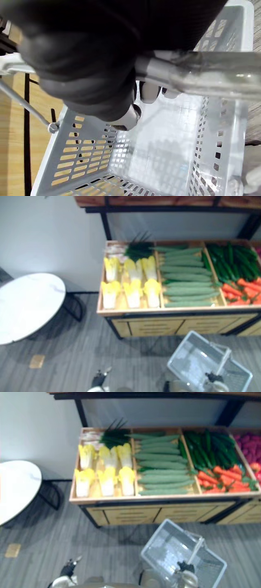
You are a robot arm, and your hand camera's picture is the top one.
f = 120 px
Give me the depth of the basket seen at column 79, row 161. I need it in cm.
26.3
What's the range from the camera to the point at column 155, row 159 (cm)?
33.1
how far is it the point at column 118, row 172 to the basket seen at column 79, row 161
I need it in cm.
14.8
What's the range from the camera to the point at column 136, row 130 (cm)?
36.1
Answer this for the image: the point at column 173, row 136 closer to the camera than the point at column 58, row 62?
no
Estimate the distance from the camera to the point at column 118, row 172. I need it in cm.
36.1
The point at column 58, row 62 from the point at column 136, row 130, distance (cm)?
33.6
